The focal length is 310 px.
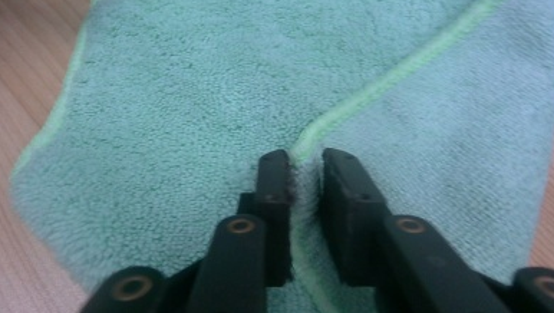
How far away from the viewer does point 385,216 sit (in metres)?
0.07

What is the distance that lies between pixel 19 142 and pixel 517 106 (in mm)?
190

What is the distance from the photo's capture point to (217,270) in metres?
0.06

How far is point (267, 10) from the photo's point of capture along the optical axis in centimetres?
13.8

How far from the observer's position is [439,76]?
0.12 m

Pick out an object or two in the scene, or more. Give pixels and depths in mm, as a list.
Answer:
- green towel (191,94): 118 mm

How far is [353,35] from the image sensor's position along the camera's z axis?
130mm

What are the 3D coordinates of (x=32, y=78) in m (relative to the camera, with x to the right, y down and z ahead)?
(-0.111, -0.035, 0.140)

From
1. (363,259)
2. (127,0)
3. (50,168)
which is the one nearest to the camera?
(363,259)

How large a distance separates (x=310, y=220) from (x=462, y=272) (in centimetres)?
4.7

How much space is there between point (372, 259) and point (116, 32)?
0.449 ft

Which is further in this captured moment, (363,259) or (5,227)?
(5,227)

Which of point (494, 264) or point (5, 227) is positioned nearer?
point (494, 264)

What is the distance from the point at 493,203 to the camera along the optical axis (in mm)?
94

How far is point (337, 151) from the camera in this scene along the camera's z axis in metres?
0.10

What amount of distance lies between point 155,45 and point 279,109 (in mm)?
64

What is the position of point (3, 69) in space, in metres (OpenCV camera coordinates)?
(-0.126, -0.040, 0.143)

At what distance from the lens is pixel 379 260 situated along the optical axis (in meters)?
0.07
